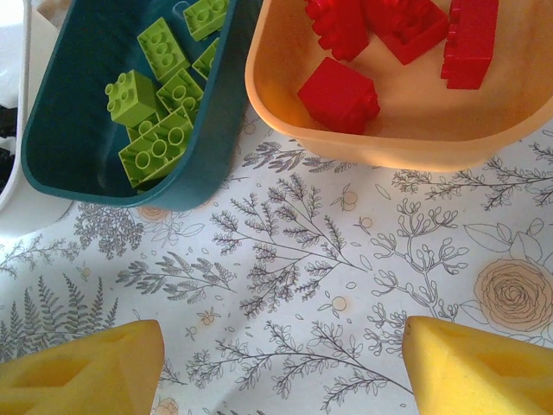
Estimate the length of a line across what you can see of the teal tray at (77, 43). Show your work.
True size ≈ 16.5 cm
Edges: (42, 80), (243, 112)
Apparent size = √((243 − 42)² + (112 − 80)²) = 204 px
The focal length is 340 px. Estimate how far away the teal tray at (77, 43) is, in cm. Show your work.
Depth = focal length × true size ÷ apparent size = 340 × 16.5 ÷ 204 = 27.5 cm
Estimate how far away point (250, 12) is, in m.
0.242
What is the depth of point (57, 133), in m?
0.276
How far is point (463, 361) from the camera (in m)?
0.065
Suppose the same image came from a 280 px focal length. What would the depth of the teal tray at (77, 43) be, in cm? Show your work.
Depth = focal length × true size ÷ apparent size = 280 × 16.5 ÷ 204 = 22.6 cm
